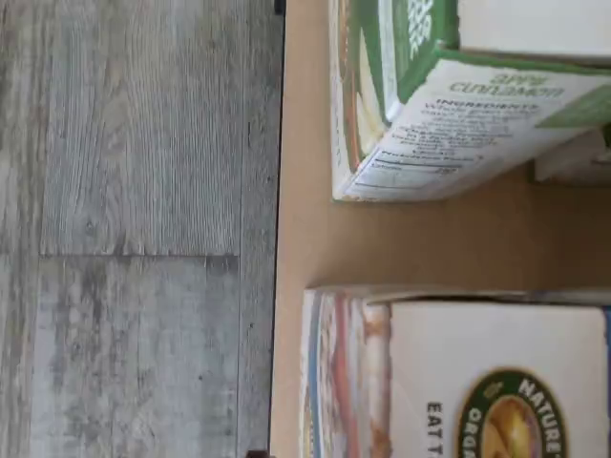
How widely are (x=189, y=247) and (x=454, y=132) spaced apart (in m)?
0.257

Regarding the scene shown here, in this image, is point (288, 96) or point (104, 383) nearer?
point (288, 96)

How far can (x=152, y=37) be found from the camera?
0.401 metres

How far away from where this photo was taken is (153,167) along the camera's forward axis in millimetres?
392

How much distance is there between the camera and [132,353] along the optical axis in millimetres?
380

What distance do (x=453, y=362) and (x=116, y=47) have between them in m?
0.368

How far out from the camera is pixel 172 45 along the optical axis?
0.401 meters

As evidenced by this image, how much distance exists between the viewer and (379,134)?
17.7cm

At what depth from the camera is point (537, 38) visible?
11.5cm

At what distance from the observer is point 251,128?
1.304 ft

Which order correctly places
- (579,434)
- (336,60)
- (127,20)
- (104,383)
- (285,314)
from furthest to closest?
1. (127,20)
2. (104,383)
3. (285,314)
4. (336,60)
5. (579,434)

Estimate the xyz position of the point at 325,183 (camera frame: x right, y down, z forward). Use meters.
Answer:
(0.006, -0.031, 0.315)

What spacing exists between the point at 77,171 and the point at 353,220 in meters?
0.200

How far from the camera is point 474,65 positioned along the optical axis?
118 mm

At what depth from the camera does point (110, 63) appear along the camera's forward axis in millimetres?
399

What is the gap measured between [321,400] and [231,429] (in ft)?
0.675

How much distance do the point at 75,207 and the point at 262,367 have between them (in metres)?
0.164

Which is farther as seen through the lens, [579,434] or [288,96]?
[288,96]

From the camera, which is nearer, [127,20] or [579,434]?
[579,434]

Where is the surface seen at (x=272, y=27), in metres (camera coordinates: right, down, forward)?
(-0.029, -0.149, 0.405)

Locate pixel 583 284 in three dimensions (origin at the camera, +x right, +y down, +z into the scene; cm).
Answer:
(14.6, 2.4, 31.4)

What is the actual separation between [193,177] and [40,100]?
0.116m

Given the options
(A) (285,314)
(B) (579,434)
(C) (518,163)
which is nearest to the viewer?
(B) (579,434)
